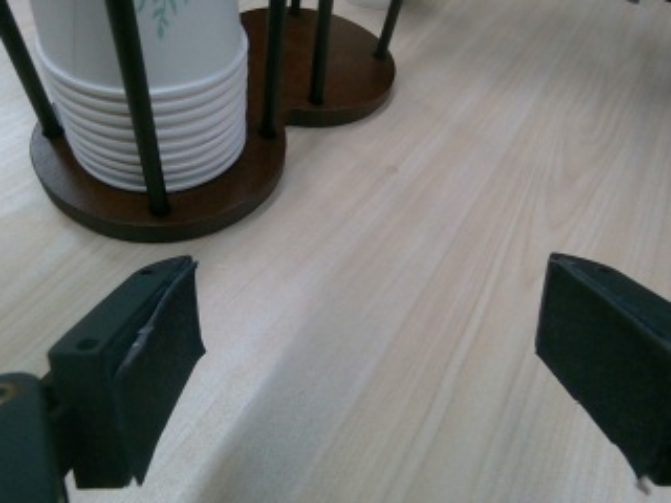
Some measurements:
### Which is further off, the spot at (x=636, y=105) or the spot at (x=464, y=286)? Format: JSON
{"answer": "spot at (x=636, y=105)"}

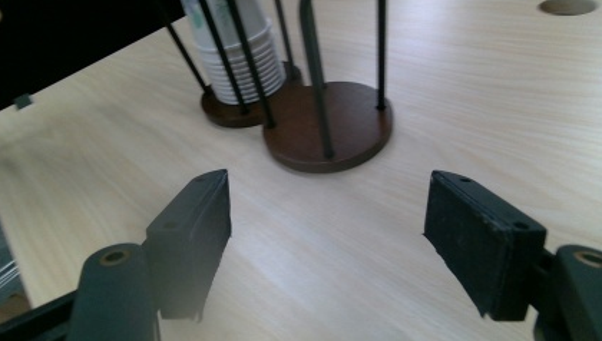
### Which is further off, the spot at (x=240, y=317) or the spot at (x=290, y=185)? Format: JSON
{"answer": "spot at (x=290, y=185)"}

